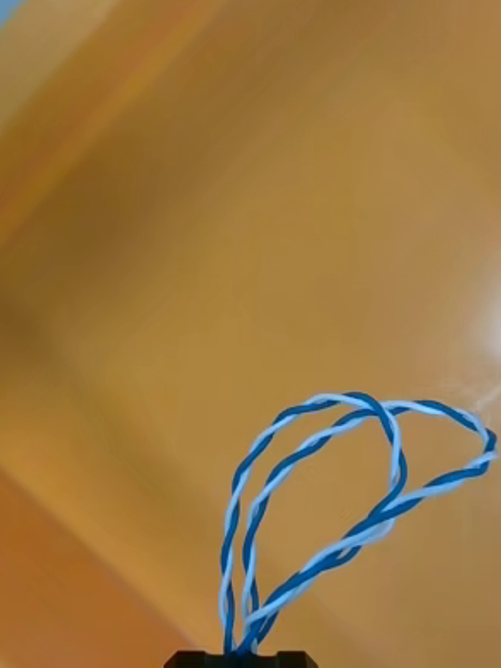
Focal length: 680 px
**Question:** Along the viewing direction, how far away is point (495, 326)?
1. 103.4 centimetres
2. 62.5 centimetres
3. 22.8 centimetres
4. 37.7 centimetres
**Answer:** 3

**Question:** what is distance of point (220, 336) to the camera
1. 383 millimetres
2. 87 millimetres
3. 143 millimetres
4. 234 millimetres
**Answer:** 4

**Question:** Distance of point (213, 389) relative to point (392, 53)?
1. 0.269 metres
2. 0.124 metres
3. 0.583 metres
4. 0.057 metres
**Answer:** 2

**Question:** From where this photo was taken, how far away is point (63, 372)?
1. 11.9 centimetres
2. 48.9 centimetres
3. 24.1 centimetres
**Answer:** 3

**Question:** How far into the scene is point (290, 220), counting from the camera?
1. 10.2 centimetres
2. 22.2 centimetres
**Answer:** 2

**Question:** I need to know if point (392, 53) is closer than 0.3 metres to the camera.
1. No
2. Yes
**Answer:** 2

